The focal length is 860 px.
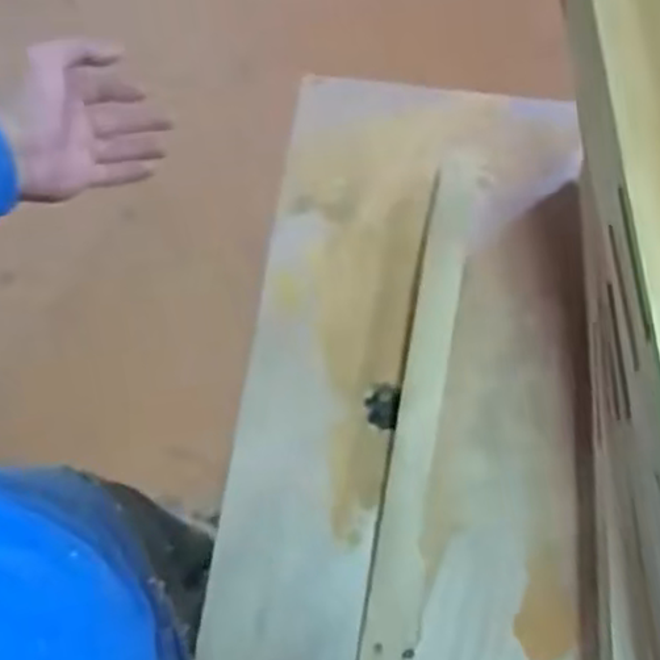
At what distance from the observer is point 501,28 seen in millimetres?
1963

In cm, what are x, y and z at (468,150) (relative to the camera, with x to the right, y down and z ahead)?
(14.2, -17.5, 88.6)

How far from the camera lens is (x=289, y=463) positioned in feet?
2.48

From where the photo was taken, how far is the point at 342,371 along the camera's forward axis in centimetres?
78.8

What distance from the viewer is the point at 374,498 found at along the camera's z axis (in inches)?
29.18

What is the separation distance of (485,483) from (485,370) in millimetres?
104

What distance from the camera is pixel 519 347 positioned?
2.604 feet

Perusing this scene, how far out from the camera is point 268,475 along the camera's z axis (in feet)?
2.46

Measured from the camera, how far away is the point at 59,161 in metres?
0.68

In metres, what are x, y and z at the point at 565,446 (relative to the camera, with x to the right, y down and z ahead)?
(0.225, 0.112, 0.794)

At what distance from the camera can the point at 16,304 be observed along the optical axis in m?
1.61

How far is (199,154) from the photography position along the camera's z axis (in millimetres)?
1805

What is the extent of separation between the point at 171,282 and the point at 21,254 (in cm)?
26.4

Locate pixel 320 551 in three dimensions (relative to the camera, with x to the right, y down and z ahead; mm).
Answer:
(-7, 190, 721)
